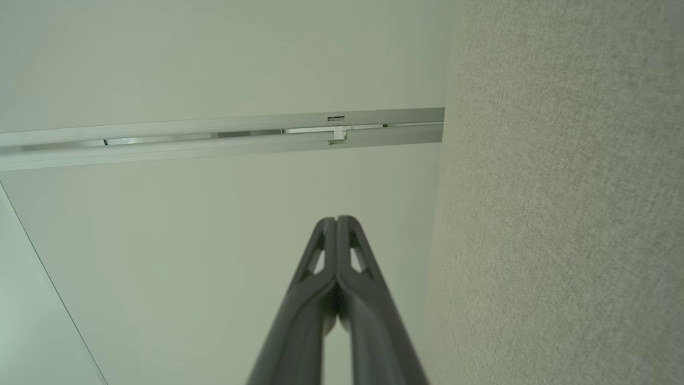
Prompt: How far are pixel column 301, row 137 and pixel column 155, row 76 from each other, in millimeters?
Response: roughly 214 mm

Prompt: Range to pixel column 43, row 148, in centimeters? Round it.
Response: roughly 50 cm

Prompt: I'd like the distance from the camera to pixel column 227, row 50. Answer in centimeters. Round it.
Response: roughly 47 cm

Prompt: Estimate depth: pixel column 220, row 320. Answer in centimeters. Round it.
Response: roughly 65 cm

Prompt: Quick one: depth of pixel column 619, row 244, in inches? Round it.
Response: roughly 5 in

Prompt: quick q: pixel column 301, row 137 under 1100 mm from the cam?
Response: yes

